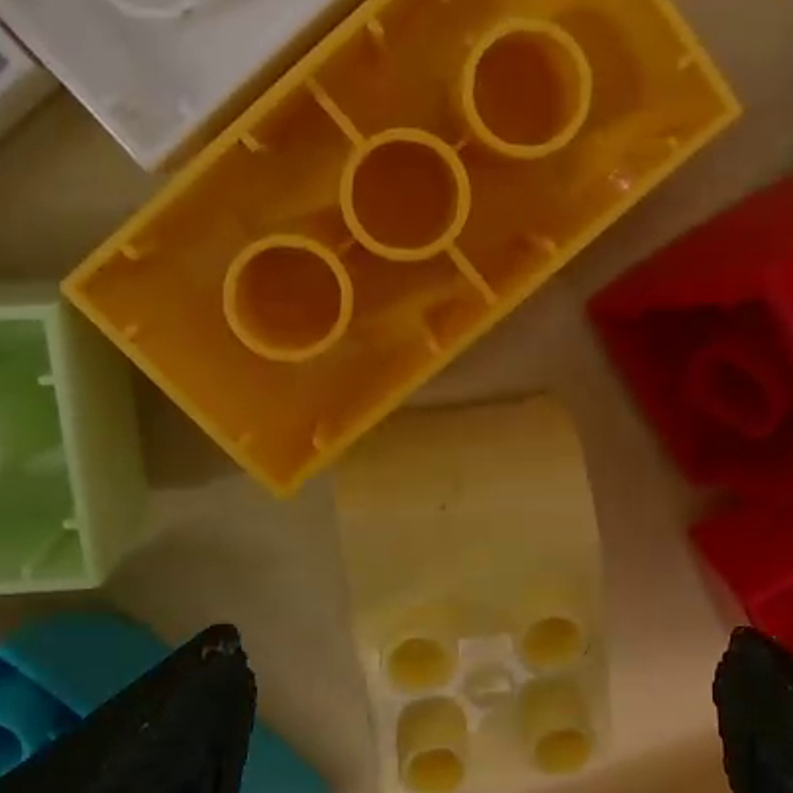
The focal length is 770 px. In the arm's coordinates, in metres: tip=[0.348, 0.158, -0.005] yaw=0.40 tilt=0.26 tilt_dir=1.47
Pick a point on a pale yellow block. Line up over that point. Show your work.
Pale yellow block: at (472, 583)
Where the gripper would land: (479, 658)
Gap right in the picture ≈ 0.000 m
Gap up in the picture ≈ 0.010 m
Picture right, in the arm's axes = (cos(yaw), sin(yaw)) = (cos(0.40), sin(0.40)) = (0.921, 0.389)
Picture up, in the arm's axes = (-sin(yaw), cos(yaw)) = (-0.389, 0.921)
Move = gap right × picture right + gap up × picture up = 0.000 × (0.921, 0.389) + 0.010 × (-0.389, 0.921) = (-0.004, 0.009) m
Target = tip + move = (0.348, 0.158) + (-0.004, 0.009) = (0.344, 0.167) m
Length of the move = √((-0.004)² + 0.009²) = 0.010 m
Lined up before moving (within 0.02 m)? 0.010 < 0.02, so yes
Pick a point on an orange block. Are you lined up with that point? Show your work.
Orange block: at (405, 195)
Where the gripper would land: (479, 658)
Gap right in the picture ≈ -0.007 m
Gap up in the picture ≈ 0.057 m
Picture right, in the arm's axes = (cos(yaw), sin(yaw)) = (cos(0.40), sin(0.40)) = (0.921, 0.389)
Picture up, in the arm's axes = (-sin(yaw), cos(yaw)) = (-0.389, 0.921)
Move = gap right × picture right + gap up × picture up = -0.007 × (0.921, 0.389) + 0.057 × (-0.389, 0.921) = (-0.029, 0.050) m
Target = tip + move = (0.348, 0.158) + (-0.029, 0.050) = (0.319, 0.208) m
Length of the move = √((-0.029)² + 0.050²) = 0.058 m
Lined up (within 0.02 m)? 0.058 ≥ 0.02, so no
